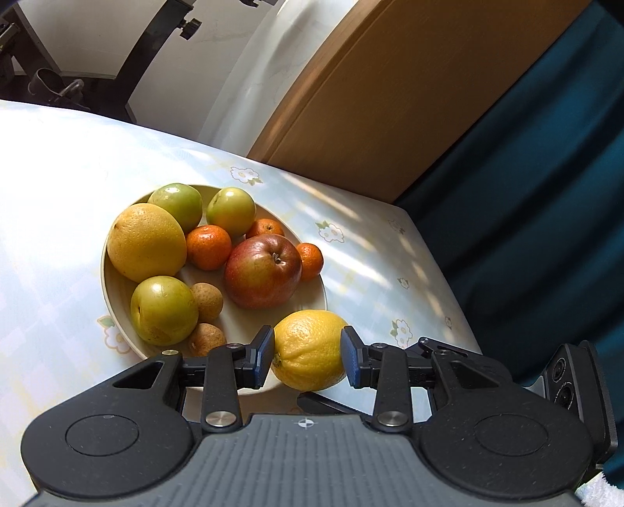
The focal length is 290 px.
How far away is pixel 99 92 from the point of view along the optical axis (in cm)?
46.1

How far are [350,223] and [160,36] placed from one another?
22.40 inches

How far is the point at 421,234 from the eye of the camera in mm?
641

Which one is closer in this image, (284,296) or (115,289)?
(115,289)

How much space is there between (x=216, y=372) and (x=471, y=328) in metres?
0.603

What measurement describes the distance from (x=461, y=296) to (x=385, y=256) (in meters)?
0.253

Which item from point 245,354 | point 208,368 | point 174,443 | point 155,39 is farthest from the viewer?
point 155,39

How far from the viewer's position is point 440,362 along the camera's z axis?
0.088m

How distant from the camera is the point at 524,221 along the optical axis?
0.454 metres

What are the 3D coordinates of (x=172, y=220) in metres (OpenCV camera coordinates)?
(-0.094, -0.031, 0.187)

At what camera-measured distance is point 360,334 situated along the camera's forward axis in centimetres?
31.1

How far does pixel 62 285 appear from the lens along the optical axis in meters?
0.157

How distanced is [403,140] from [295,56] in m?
0.251

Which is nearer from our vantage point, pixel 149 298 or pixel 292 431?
pixel 292 431

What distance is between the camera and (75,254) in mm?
176

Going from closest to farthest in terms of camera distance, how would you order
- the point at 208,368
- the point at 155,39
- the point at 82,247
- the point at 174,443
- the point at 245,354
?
1. the point at 174,443
2. the point at 208,368
3. the point at 245,354
4. the point at 82,247
5. the point at 155,39

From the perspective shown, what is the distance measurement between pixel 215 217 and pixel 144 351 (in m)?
0.132

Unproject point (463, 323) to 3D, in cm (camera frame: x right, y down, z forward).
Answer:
(29.0, 11.0, 48.1)

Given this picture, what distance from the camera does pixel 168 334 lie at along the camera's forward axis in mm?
161

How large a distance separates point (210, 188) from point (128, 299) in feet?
0.456

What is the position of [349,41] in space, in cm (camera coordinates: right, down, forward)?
(5.6, -29.6, 30.1)

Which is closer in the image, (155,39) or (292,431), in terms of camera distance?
(292,431)

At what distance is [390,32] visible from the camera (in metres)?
0.289
